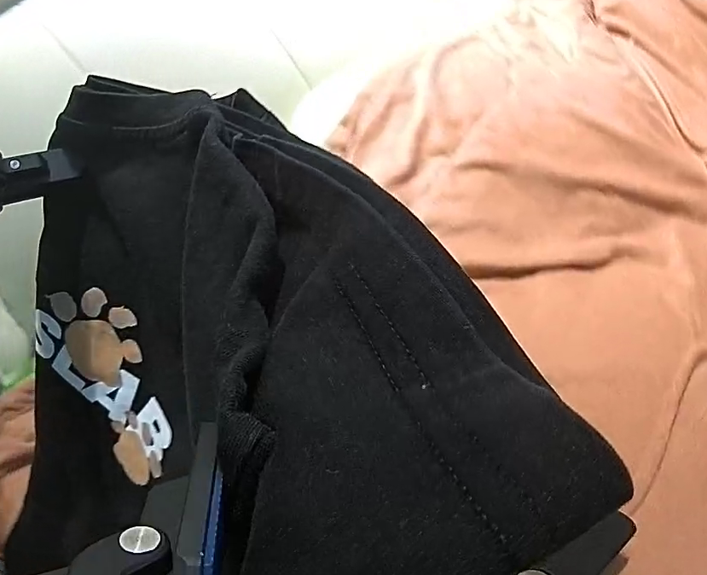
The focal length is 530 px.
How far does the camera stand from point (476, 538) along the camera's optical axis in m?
0.075

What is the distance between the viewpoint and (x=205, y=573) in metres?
0.070

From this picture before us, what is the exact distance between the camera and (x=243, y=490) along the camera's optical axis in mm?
102

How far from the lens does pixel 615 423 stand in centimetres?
25.7

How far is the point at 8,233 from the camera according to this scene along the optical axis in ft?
2.058

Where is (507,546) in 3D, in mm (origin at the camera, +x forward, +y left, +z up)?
(73, -24, -38)

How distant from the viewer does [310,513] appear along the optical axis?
8.7 cm

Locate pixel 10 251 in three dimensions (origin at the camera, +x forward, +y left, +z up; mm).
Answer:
(638, 460, 53)

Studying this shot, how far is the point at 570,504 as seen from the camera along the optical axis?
0.255ft

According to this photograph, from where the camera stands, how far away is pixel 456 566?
0.234 ft

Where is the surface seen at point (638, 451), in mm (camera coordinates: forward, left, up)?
(239, -145, -79)

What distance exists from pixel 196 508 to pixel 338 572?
0.026 metres

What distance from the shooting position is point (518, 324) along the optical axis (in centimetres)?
33.5
